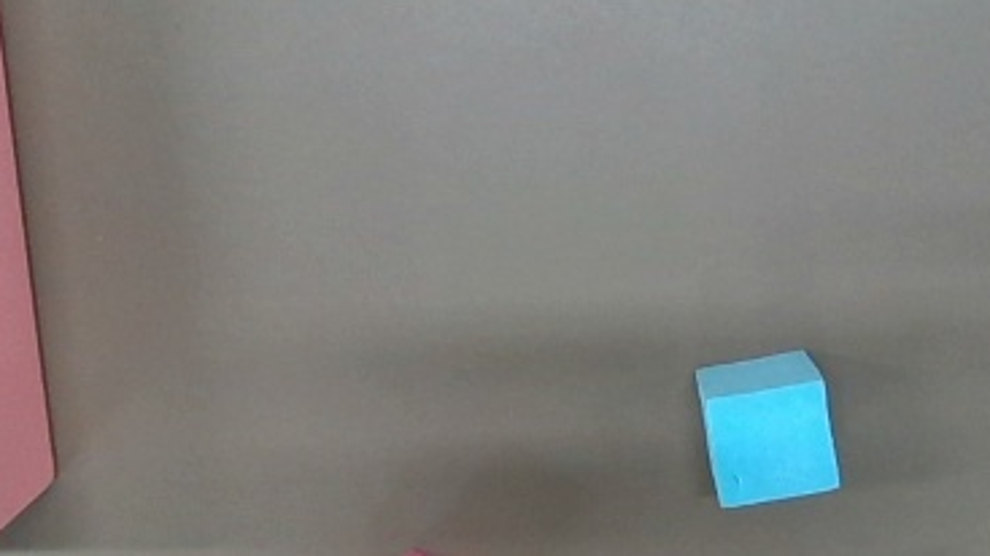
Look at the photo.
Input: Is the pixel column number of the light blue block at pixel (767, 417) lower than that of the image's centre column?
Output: no
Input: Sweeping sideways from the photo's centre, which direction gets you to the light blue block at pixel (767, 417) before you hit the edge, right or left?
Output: right
